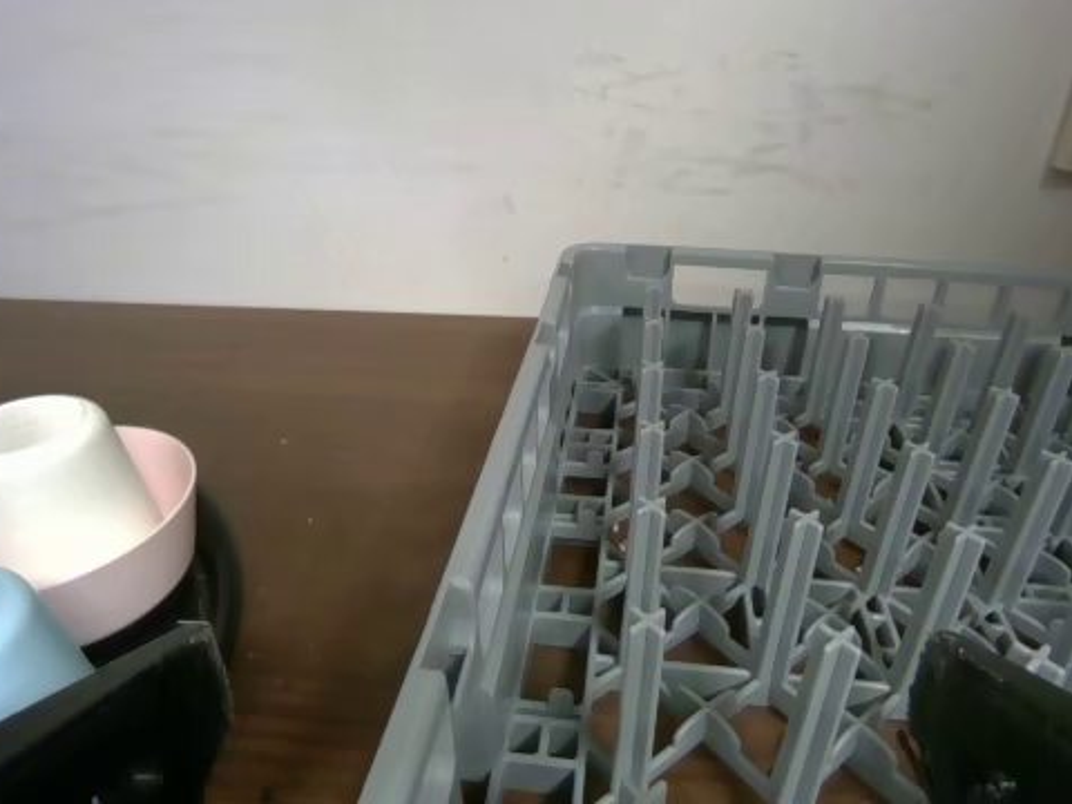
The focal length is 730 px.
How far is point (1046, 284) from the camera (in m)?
0.435
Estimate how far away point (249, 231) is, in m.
0.600
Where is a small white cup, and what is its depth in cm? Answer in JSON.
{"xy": [54, 510], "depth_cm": 29.6}
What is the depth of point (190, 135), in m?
0.565
